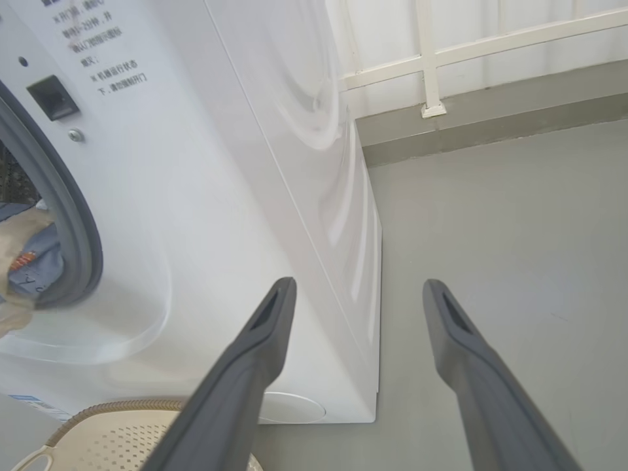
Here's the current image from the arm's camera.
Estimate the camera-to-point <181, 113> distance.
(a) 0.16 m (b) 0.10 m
a

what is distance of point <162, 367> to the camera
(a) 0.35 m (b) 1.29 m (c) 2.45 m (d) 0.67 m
a

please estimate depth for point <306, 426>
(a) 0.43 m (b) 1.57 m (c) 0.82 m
a

